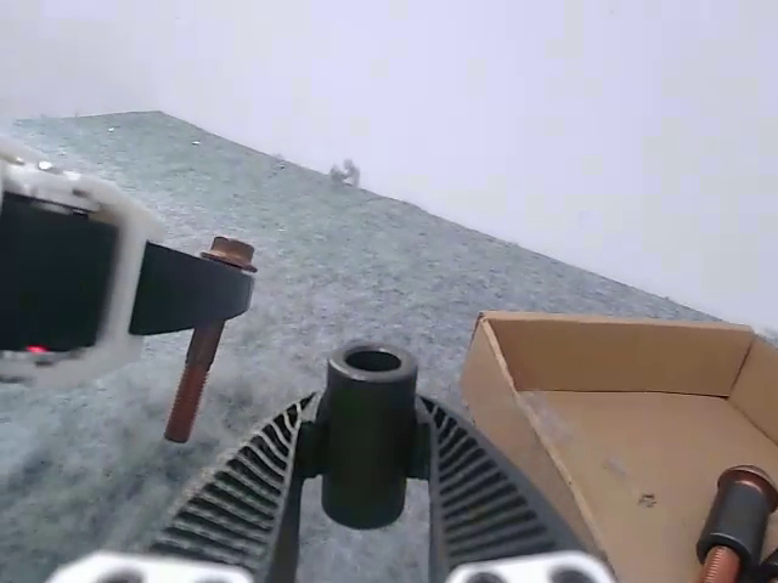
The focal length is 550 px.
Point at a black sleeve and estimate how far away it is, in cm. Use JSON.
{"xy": [365, 459], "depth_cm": 11.2}
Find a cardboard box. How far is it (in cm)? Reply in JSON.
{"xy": [608, 355], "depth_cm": 25.3}
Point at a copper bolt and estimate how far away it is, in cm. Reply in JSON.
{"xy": [192, 371], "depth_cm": 17.6}
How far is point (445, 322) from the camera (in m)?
0.31
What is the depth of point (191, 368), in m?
0.18
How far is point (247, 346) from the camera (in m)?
0.26
